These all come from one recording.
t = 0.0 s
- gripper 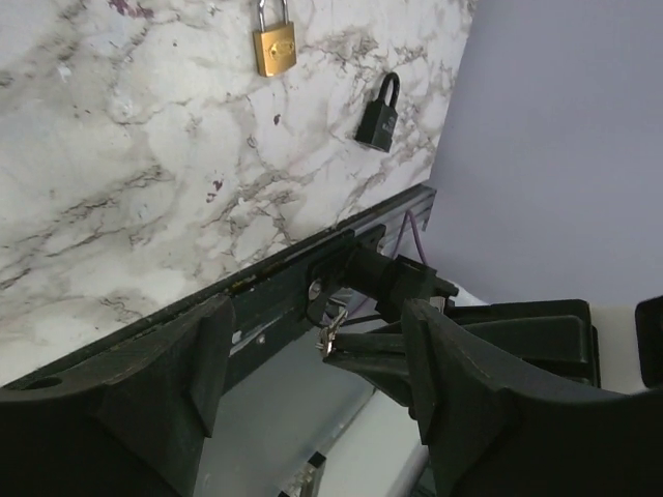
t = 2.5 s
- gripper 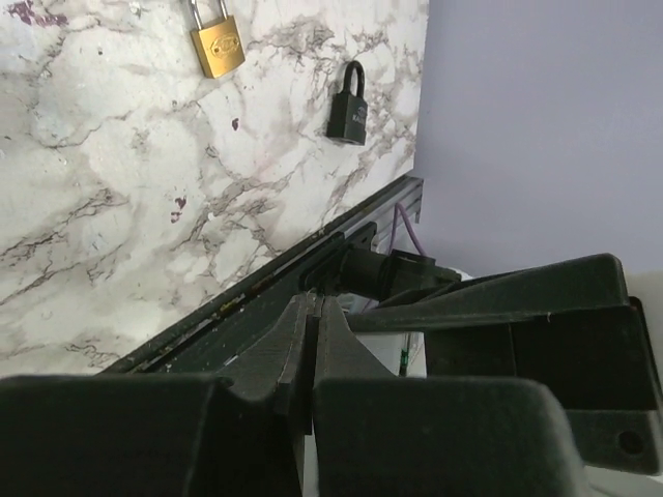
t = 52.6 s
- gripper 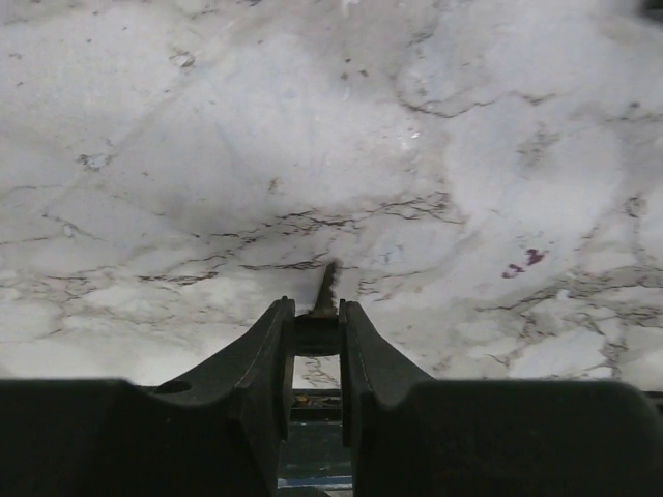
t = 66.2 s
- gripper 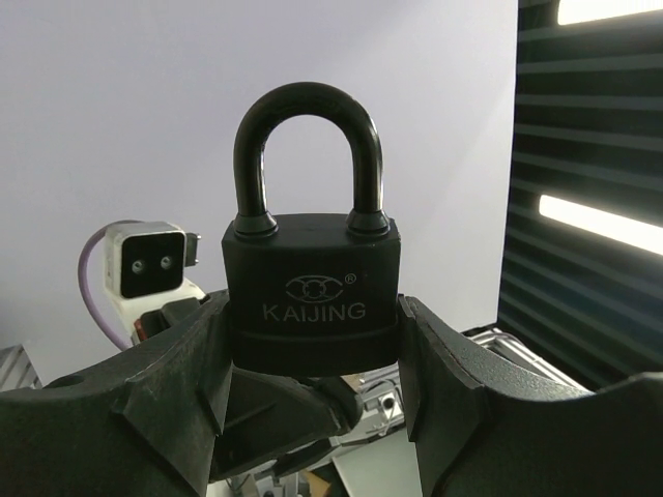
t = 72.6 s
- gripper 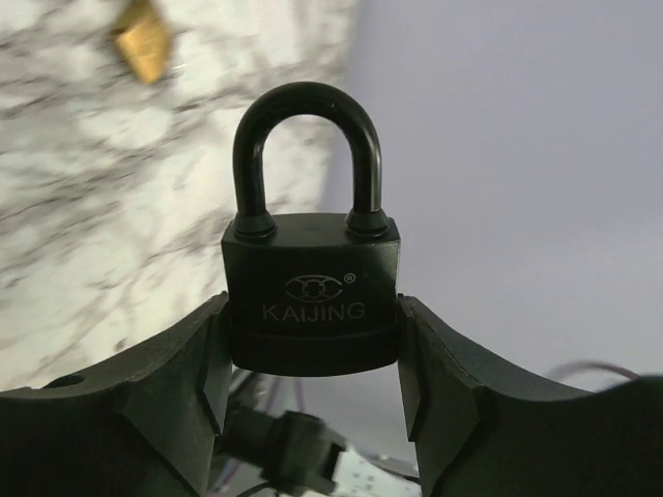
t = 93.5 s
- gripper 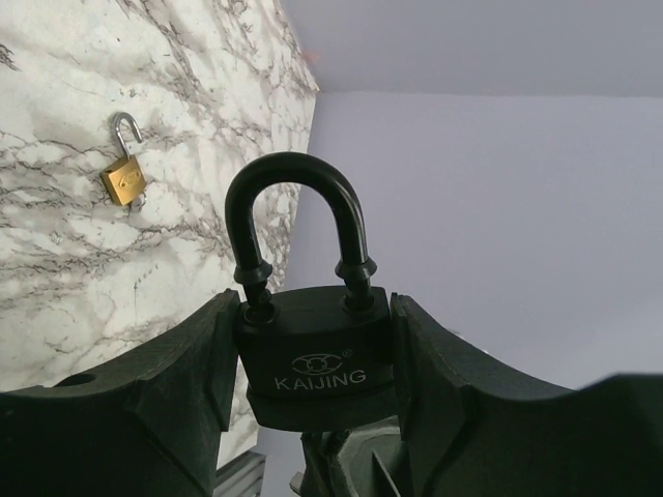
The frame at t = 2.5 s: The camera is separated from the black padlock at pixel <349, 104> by 438 mm.
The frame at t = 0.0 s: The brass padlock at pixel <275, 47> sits 300 mm from the camera.
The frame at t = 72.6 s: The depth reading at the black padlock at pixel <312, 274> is 116 mm.
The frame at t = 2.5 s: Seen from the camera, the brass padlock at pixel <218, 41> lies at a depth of 277 mm.
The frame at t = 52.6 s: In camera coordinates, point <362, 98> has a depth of 134 mm.
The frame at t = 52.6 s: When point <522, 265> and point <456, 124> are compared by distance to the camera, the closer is point <456, 124>.
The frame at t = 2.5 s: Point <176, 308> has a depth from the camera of 318 mm.
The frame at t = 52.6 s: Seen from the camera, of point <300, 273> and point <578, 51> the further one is point <300, 273>.
